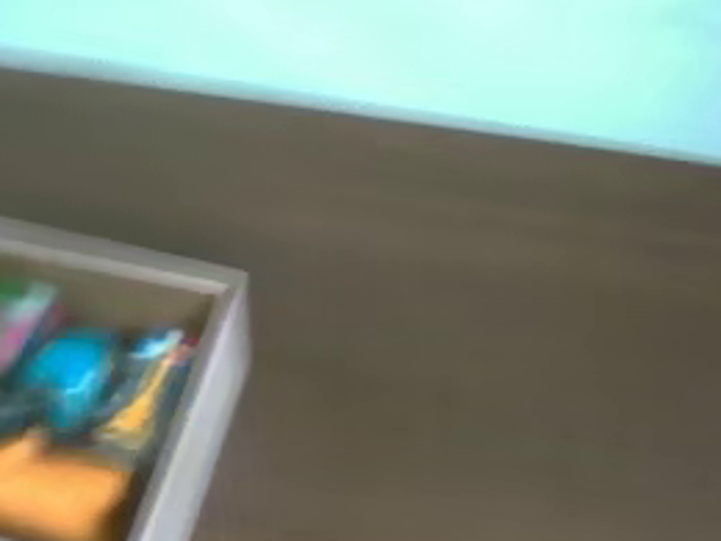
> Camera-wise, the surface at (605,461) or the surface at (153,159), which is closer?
surface at (605,461)
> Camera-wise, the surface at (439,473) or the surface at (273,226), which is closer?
surface at (439,473)
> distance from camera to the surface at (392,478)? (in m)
0.572
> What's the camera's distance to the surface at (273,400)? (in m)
0.597
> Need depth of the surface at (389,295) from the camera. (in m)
0.656
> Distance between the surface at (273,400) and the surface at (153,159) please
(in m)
0.241
